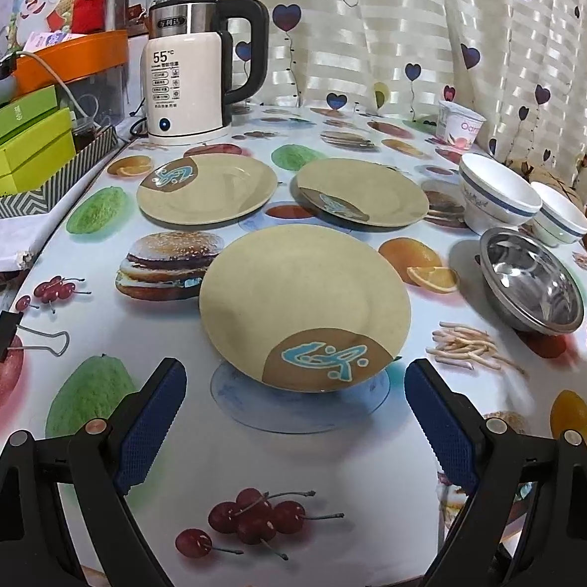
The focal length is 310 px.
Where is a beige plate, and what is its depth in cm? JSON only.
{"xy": [301, 306], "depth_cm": 21.4}
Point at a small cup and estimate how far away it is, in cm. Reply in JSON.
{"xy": [458, 127], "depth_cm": 51.1}
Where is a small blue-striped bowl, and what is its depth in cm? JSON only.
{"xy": [500, 198], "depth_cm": 24.6}
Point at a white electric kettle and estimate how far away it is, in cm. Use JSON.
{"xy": [185, 61], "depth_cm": 32.8}
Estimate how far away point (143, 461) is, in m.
0.067
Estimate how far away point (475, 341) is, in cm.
20.6
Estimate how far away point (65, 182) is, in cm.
31.3
